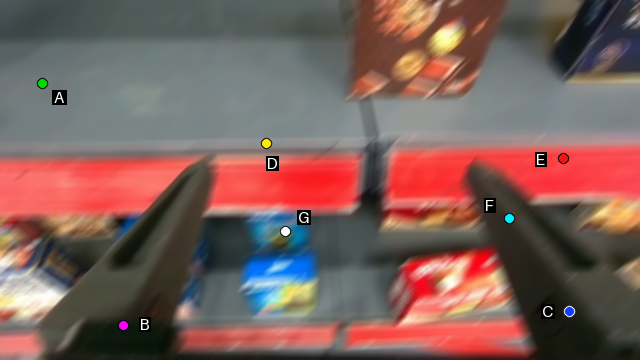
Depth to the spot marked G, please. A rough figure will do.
About 55 centimeters
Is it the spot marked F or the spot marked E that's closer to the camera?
The spot marked F
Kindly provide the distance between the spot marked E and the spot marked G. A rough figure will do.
About 40 centimeters
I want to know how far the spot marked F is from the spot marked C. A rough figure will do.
About 3 centimeters
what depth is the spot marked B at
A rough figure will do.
About 6 centimeters
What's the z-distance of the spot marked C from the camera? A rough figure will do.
About 7 centimeters
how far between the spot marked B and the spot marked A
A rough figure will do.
About 29 centimeters
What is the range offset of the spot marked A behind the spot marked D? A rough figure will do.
About 4 centimeters
